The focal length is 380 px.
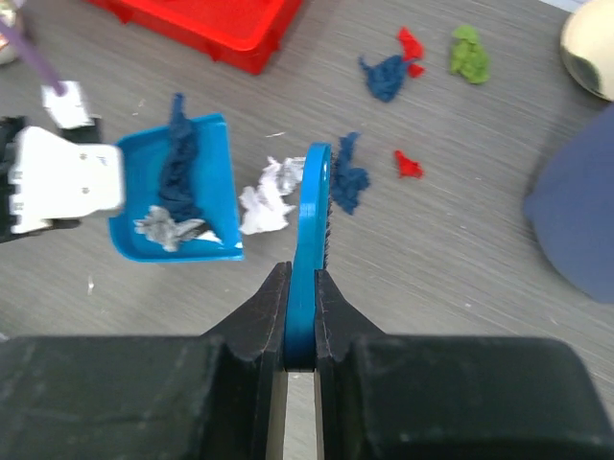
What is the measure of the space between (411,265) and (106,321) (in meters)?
0.367

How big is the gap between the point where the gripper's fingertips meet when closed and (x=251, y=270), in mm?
306

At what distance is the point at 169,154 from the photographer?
321mm

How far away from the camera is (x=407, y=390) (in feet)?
0.103

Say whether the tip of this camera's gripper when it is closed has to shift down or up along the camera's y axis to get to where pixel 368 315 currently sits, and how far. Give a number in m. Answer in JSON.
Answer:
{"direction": "down", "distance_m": 0.081}

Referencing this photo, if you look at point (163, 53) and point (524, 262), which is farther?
point (163, 53)

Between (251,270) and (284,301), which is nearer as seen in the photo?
(284,301)

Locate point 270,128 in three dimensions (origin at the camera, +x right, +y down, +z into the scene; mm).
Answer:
(-49, -129, 479)

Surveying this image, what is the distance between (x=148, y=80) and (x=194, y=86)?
0.214ft

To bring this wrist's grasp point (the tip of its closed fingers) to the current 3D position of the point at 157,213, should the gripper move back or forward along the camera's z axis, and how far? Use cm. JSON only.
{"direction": "forward", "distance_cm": 16.9}

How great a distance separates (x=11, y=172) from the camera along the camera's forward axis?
23.6 cm

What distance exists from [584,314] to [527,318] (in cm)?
6.4

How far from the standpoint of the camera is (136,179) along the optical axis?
0.352 meters

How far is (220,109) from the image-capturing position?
48.8 cm

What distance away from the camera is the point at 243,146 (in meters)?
0.477

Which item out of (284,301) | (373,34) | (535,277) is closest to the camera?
(284,301)

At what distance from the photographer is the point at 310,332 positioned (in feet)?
0.341

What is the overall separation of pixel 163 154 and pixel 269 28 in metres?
0.194

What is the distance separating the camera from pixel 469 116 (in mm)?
469

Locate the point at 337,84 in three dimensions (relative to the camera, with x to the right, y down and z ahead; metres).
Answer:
(0.037, -0.188, 0.486)

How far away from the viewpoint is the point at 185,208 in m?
0.327

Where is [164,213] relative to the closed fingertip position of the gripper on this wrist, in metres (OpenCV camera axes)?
(-0.121, -0.032, 0.172)

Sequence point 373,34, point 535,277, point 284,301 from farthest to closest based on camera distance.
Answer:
point 373,34
point 535,277
point 284,301

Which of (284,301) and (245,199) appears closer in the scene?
(284,301)

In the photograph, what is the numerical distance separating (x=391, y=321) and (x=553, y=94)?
0.351 meters

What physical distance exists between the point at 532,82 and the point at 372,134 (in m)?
0.216

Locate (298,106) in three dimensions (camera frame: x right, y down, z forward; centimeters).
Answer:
(-1.2, -15.8, 48.3)
